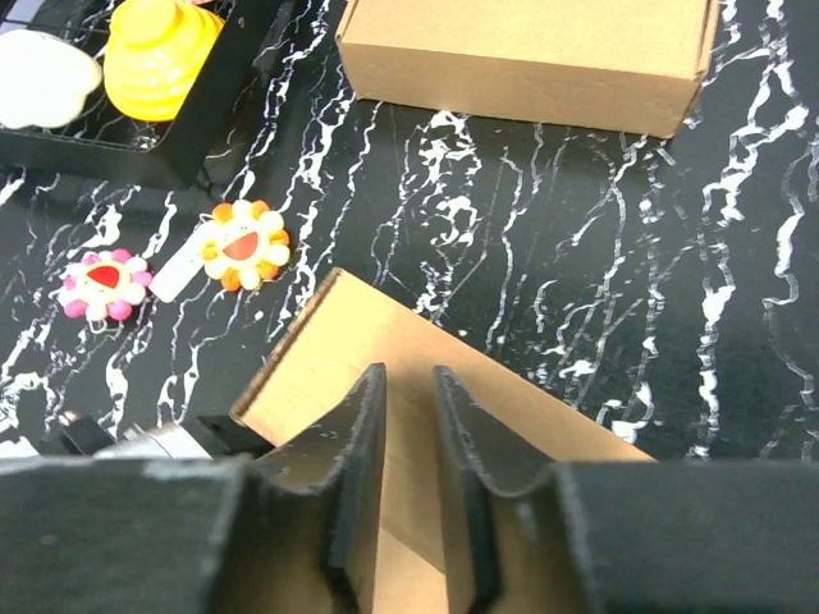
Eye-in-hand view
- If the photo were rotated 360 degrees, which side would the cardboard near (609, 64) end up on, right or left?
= right
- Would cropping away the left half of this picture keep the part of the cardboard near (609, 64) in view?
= yes
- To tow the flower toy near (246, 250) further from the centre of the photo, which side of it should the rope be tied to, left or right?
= left
